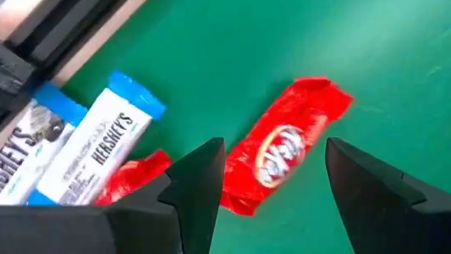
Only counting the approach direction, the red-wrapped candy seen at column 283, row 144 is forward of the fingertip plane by 30 mm.
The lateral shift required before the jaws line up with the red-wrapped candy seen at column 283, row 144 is 5 mm right.
